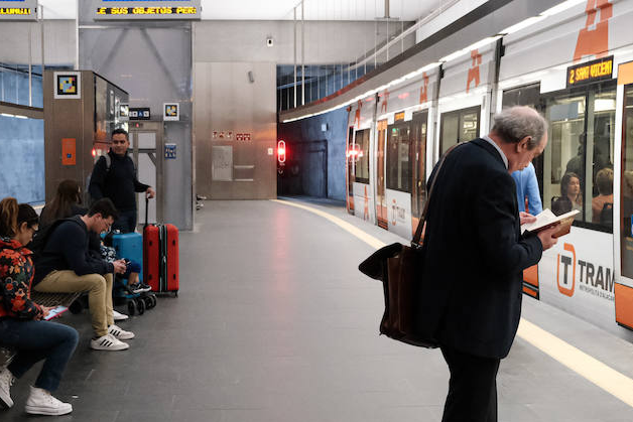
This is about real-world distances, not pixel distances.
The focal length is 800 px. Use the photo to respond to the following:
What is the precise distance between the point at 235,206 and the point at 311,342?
57.8ft

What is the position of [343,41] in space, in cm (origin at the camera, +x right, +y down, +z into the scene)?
(78, -501, 2352)

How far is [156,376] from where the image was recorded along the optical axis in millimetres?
5123

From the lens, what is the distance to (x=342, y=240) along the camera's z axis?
1357 centimetres

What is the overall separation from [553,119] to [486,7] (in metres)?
1.18

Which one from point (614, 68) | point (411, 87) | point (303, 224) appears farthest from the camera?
point (303, 224)

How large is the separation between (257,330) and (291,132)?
2999 centimetres

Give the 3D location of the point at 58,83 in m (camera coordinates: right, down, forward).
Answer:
(-3.07, -1.53, 9.42)

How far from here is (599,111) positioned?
20.6 feet

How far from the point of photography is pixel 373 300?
792cm

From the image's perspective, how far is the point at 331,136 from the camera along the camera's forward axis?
101 feet

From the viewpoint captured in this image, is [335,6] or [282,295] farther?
[335,6]

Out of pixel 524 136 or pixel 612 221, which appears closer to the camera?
pixel 524 136

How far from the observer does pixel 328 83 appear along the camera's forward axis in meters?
31.8

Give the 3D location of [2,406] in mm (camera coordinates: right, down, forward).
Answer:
(-1759, 1093, 4476)

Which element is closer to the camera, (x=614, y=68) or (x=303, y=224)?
(x=614, y=68)

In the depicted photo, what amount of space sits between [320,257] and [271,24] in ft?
46.7

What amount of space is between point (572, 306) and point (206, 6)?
1678 centimetres

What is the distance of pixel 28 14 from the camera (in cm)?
894

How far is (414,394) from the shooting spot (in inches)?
187

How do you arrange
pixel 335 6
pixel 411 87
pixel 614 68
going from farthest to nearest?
pixel 335 6 → pixel 411 87 → pixel 614 68

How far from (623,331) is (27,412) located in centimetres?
437

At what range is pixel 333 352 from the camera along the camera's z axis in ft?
19.0
